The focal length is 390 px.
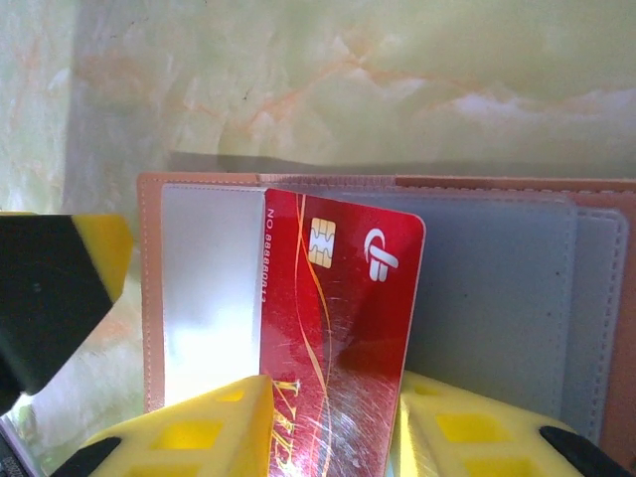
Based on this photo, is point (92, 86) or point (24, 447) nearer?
point (92, 86)

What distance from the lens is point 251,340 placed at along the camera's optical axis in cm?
12.2

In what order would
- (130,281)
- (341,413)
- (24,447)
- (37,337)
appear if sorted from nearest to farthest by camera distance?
(341,413)
(37,337)
(130,281)
(24,447)

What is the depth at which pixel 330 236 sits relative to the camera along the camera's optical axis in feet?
0.284

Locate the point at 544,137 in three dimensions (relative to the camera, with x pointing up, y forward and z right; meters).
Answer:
(0.020, 0.077, 0.045)

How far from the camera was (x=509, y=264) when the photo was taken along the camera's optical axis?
0.078 meters

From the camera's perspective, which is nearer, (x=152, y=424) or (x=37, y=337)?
(x=152, y=424)

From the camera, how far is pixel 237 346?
127 mm

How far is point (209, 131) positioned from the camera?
5.49 inches

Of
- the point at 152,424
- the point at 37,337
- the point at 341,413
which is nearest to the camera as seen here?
the point at 152,424

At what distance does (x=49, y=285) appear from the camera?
124 millimetres

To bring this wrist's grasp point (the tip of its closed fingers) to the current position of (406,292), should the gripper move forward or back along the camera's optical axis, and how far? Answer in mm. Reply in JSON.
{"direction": "back", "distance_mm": 17}

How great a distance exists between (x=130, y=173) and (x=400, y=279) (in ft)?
0.482

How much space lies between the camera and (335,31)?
10.5cm

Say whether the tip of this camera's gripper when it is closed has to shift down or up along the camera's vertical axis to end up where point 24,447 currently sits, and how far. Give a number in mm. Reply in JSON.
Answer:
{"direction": "down", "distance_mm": 129}

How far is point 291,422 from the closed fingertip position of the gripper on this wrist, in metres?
0.016

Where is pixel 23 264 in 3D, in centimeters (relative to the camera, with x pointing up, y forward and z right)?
(-0.8, 11.8, -9.2)

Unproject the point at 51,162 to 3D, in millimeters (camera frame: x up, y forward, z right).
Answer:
(46, 230, -162)

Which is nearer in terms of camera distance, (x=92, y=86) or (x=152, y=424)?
(x=152, y=424)

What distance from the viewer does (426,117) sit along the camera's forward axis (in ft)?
0.299

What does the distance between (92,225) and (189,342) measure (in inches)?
2.15

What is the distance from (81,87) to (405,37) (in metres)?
0.182

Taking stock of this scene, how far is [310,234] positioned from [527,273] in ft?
0.151

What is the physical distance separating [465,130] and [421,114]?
0.038ft

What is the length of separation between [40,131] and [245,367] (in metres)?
0.217

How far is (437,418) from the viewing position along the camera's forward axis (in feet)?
0.225

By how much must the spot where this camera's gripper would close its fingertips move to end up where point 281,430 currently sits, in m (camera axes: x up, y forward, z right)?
(-0.015, 0.010, -0.012)
